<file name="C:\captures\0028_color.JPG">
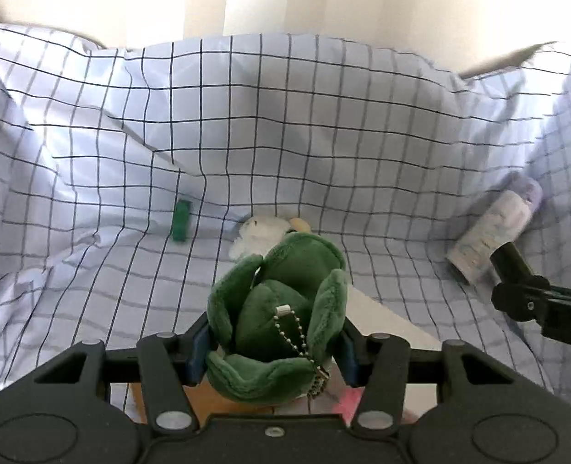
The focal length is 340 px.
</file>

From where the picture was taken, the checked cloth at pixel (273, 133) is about 40.4 cm away.
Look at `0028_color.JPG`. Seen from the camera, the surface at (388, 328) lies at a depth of 30.9 cm.
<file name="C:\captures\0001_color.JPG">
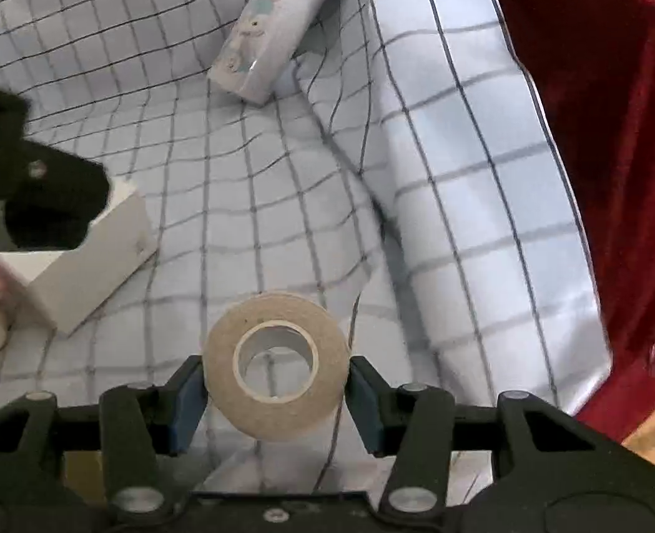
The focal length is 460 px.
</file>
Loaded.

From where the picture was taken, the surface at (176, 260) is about 28.3 cm away.
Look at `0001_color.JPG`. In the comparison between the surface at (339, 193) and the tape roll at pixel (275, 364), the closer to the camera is the tape roll at pixel (275, 364).
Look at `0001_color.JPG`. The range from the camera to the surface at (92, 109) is 45.1 cm.
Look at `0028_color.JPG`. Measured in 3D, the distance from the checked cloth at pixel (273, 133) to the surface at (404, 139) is 17.3 cm.
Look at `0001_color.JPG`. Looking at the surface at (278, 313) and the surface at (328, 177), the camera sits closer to the surface at (278, 313).
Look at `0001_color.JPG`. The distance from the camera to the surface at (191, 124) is 41.0 cm.
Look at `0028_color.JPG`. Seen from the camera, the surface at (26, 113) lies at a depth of 29.2 cm.
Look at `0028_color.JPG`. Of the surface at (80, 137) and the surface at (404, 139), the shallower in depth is the surface at (80, 137).
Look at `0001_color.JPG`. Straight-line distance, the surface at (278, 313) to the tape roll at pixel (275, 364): 13.3 cm.
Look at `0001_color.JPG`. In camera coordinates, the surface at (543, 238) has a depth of 20.9 cm.
